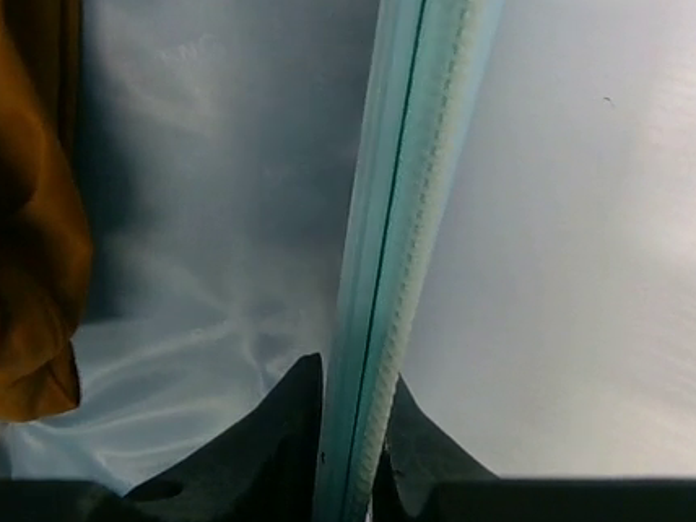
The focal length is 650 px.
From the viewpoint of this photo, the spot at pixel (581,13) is 0.166 metres away.
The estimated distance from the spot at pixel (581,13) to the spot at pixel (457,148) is 0.047 metres.
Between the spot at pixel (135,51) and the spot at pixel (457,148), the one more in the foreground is the spot at pixel (457,148).
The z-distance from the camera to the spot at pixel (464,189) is 0.188 metres.
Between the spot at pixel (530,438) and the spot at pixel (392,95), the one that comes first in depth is the spot at pixel (392,95).
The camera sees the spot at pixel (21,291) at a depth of 0.201 metres.
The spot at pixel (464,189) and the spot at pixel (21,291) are 0.139 metres apart.
